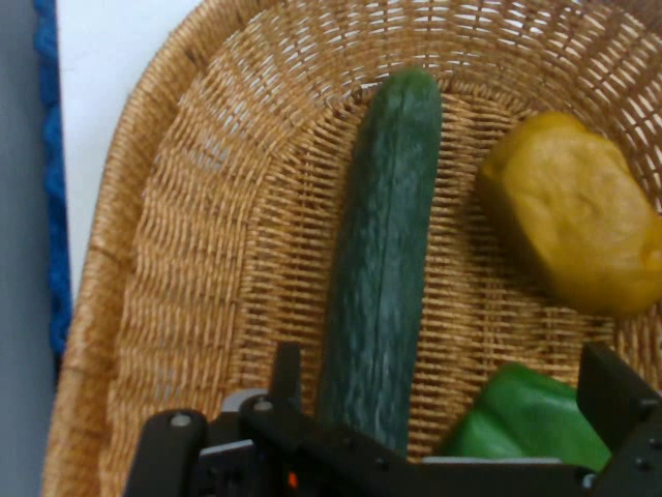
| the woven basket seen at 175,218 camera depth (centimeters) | 28.8 |
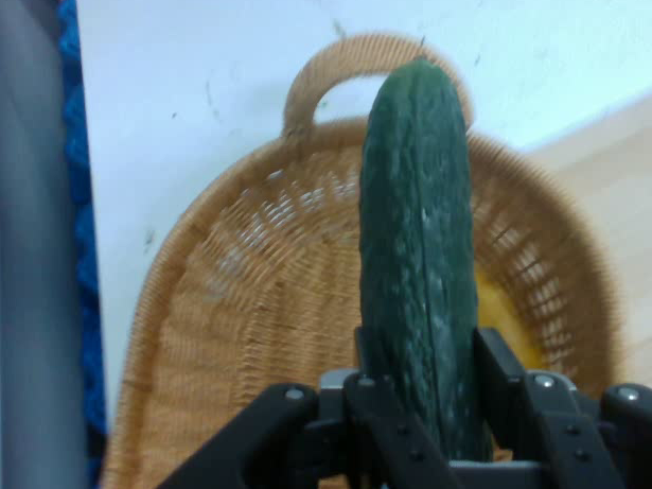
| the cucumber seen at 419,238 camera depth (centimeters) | 16.6 |
